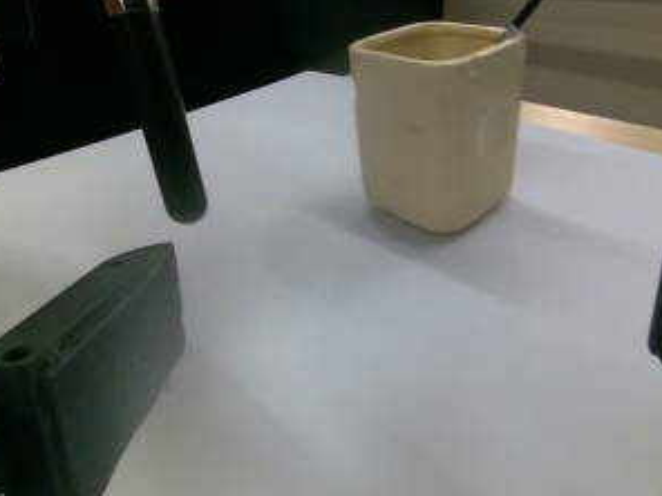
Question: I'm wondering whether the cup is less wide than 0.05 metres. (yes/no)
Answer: No.

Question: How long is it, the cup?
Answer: End to end, the cup spans about 0.137 metres.

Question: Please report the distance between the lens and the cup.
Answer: The cup appears at a camera distance of 0.256 metres.

